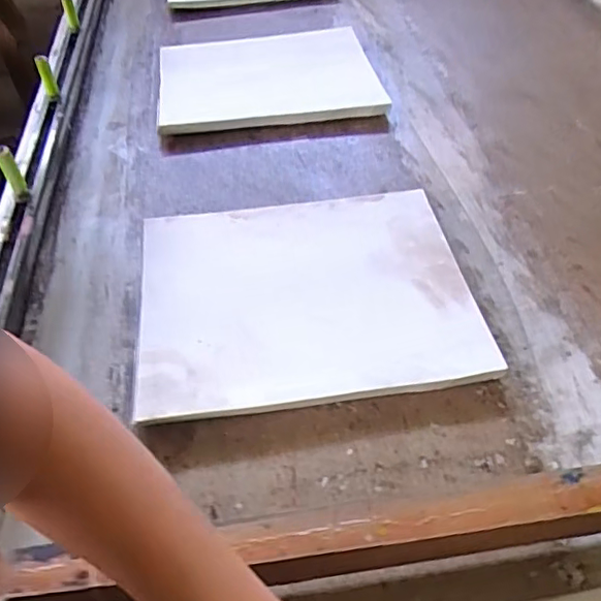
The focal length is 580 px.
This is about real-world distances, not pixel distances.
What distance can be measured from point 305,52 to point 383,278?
18.70 inches

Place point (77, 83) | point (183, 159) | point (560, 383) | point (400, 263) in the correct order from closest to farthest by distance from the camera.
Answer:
1. point (560, 383)
2. point (400, 263)
3. point (183, 159)
4. point (77, 83)

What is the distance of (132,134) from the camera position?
0.673m

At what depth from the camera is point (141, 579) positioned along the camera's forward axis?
0.880 feet

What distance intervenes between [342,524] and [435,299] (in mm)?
223

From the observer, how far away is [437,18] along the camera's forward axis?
854 millimetres

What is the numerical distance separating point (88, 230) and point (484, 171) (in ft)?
1.343

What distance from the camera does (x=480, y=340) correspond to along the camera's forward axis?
44.3cm

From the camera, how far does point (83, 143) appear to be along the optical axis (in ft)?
2.209

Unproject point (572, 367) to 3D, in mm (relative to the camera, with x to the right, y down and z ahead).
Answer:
(206, 50, 440)

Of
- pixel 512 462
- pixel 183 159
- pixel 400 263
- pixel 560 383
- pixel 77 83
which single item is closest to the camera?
pixel 512 462

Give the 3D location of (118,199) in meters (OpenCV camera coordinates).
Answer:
(-0.189, -0.104, 0.601)

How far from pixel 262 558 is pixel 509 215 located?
40.6 cm

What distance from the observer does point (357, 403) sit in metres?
0.421

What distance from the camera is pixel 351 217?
1.778 ft

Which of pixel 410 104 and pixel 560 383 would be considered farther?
pixel 410 104

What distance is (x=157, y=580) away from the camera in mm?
265

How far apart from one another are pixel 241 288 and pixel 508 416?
0.758ft

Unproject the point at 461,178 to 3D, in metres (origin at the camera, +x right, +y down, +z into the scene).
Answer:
(0.167, -0.127, 0.604)

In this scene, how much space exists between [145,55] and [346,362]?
623 mm

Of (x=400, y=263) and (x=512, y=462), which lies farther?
(x=400, y=263)

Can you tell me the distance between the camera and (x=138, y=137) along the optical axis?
0.669m

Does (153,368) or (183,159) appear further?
(183,159)
